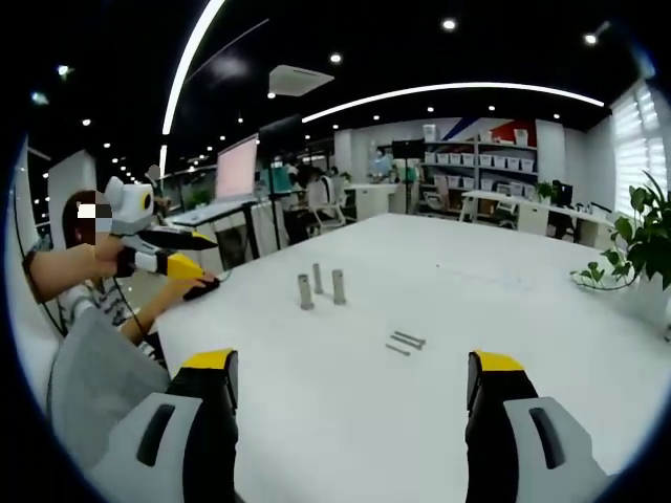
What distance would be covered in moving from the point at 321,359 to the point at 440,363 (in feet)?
0.526

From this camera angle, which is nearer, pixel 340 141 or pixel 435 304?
pixel 435 304

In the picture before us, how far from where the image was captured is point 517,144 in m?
3.277

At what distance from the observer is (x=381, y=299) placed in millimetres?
417

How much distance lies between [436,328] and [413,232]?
0.584 metres

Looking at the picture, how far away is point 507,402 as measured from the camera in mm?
62

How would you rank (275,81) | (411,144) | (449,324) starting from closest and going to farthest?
(449,324), (275,81), (411,144)

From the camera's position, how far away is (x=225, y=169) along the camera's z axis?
794mm

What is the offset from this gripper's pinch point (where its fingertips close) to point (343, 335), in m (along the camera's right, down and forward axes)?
(-0.008, 0.059, 0.198)

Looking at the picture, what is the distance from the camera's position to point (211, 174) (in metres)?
4.650

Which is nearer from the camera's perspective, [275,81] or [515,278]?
[515,278]

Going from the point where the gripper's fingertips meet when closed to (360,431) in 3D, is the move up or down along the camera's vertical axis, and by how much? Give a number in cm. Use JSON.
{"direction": "down", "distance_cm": 11.4}

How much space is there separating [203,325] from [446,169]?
5580 mm

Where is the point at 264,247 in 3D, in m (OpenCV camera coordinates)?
(-0.825, -0.089, 2.159)

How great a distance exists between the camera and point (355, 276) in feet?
1.697

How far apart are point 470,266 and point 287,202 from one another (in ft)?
6.982

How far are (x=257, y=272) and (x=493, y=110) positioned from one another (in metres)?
5.861

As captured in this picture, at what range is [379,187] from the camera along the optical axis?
11.892ft

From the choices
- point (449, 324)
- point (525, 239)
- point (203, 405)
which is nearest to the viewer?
point (203, 405)

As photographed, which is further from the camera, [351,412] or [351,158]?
[351,158]

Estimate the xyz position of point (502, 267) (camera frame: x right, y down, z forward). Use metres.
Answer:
(0.420, 0.030, 0.490)

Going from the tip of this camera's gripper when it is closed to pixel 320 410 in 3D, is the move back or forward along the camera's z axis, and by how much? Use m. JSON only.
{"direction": "forward", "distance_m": 0.075}

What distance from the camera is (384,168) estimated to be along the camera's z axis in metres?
5.075

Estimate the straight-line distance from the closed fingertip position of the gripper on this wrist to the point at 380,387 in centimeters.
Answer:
14.3

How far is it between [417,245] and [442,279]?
0.238 metres

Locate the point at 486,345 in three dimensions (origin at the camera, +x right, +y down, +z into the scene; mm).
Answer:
(208, 131, 261)

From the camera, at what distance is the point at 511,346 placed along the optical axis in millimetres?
245
